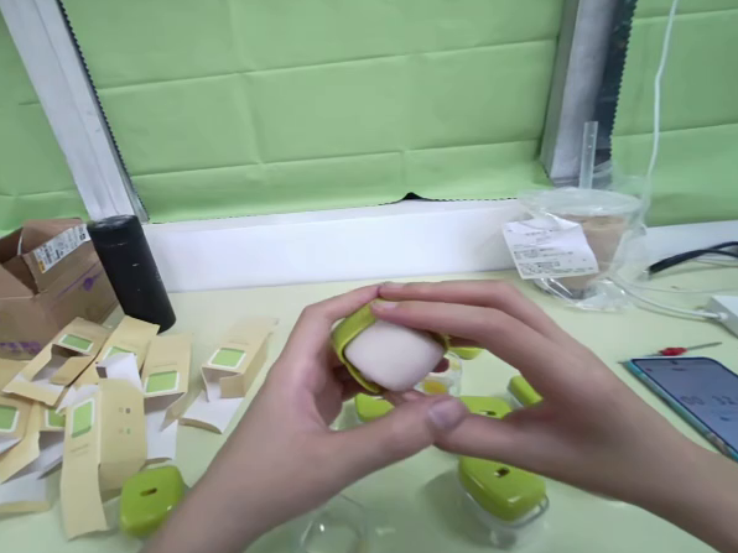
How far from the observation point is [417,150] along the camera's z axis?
0.657m

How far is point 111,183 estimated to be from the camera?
0.547 meters

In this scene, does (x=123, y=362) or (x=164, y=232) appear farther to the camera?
(x=164, y=232)

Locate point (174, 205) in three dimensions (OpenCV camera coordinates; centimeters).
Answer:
(-34.5, -16.4, 64.0)

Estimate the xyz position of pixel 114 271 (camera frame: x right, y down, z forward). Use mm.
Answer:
(-325, -2, 463)

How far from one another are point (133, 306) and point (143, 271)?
72 millimetres

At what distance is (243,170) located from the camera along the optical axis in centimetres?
61.5

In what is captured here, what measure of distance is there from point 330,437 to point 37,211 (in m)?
0.780

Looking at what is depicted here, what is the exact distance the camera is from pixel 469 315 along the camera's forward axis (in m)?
0.172

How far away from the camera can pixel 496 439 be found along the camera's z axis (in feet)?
0.624

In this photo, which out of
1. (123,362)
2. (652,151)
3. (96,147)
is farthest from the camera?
(652,151)

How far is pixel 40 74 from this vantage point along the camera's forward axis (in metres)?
0.411

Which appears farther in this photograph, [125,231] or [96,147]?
[96,147]

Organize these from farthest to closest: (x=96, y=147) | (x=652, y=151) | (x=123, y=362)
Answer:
(x=652, y=151), (x=96, y=147), (x=123, y=362)

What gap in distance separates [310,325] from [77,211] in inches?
27.32

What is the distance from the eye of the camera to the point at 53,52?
395mm

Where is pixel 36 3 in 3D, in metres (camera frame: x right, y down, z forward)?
(-0.427, -0.471, 0.349)

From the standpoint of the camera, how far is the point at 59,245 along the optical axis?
1.467 ft

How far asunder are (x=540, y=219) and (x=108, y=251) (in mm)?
531

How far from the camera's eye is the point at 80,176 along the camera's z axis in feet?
1.736

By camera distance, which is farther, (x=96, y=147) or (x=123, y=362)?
(x=96, y=147)

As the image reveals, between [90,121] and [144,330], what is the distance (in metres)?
0.418

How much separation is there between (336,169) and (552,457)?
1.883 feet
